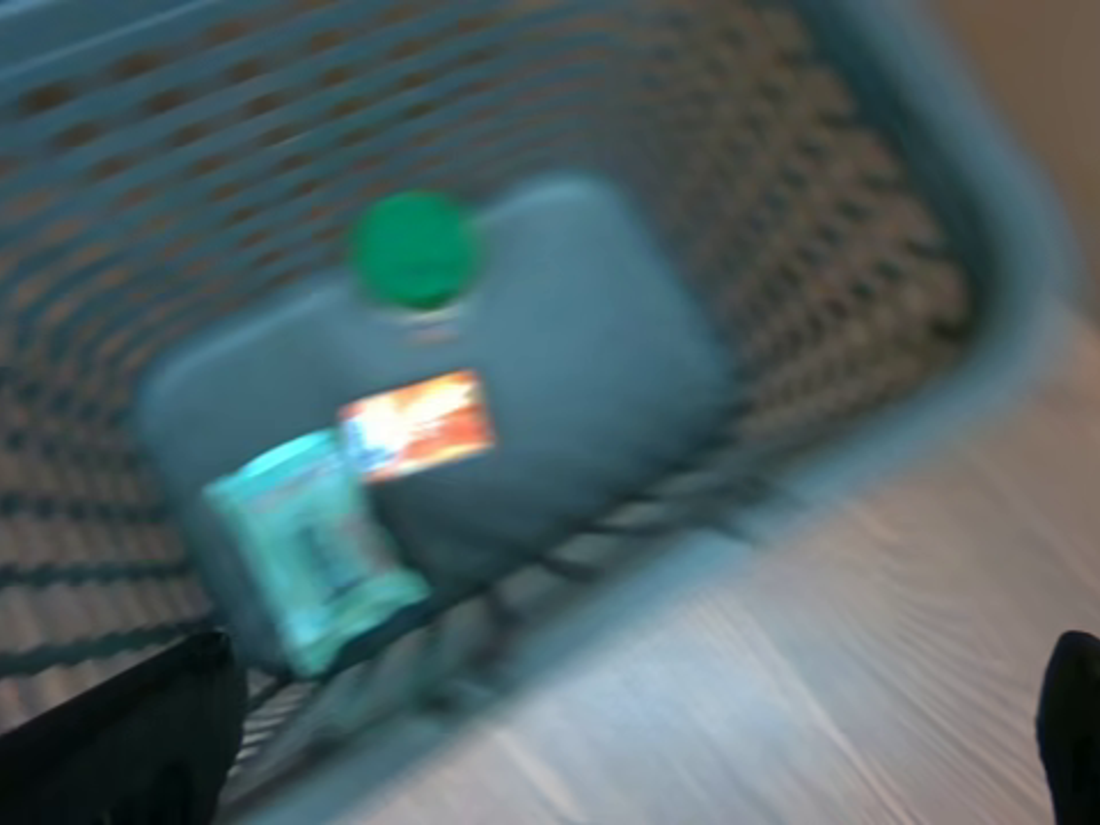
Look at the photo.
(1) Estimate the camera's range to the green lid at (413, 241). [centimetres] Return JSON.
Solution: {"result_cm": 41.8}
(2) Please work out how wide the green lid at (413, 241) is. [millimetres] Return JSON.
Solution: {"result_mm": 70}
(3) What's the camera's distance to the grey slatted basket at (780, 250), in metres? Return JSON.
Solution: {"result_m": 0.417}
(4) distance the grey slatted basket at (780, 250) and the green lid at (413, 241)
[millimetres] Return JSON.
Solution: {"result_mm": 206}
